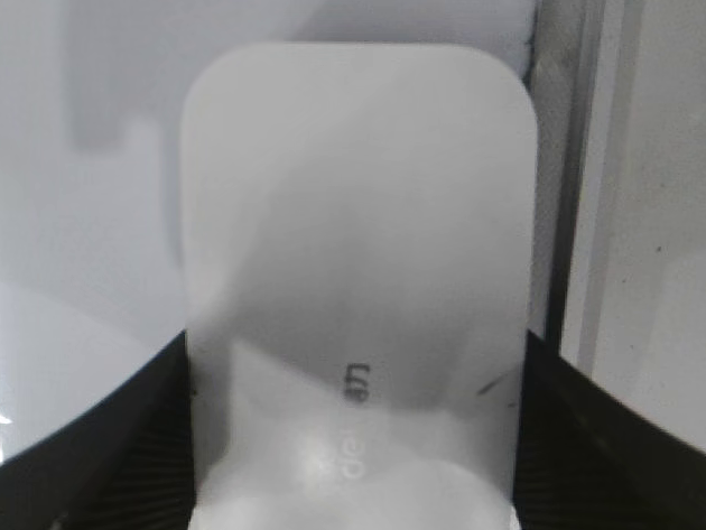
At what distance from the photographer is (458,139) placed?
9.2 cm

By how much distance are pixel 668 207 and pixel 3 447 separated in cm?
16.9

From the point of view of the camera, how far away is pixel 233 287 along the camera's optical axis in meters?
0.097

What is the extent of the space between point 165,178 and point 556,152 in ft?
0.283

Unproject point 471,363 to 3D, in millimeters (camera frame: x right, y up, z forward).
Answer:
(21, -17, 98)

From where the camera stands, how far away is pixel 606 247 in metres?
0.130

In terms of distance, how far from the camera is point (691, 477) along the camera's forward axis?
0.067 m

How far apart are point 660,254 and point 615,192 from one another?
2.0 cm

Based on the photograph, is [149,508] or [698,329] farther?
[698,329]

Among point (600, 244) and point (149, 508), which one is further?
point (600, 244)

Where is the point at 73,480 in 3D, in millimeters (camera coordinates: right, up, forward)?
(-33, -26, 68)

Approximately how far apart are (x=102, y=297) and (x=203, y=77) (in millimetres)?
62

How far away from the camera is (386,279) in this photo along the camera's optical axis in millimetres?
96

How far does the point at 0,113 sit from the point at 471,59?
96mm

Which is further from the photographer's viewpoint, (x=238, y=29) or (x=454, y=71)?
(x=238, y=29)

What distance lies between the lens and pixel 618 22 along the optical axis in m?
0.115

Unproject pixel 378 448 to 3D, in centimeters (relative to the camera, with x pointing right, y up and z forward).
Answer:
(0.5, -3.3, 10.1)

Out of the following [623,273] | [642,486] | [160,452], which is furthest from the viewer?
[623,273]

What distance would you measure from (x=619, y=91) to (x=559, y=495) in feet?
0.277

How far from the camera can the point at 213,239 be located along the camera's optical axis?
0.096m

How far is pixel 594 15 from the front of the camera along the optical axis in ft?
0.372

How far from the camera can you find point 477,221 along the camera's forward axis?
0.094 m

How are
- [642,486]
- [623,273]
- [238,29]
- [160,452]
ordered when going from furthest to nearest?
[623,273], [238,29], [160,452], [642,486]
